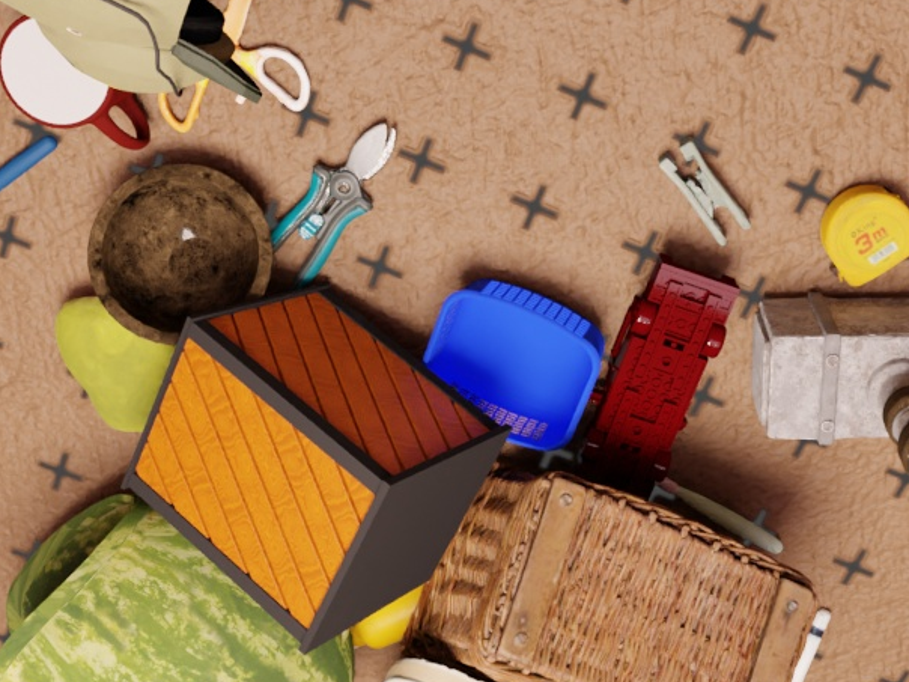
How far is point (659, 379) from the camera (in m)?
0.929
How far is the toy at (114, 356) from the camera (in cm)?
98.1
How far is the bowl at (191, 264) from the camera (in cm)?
93.8
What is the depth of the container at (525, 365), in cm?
95.4
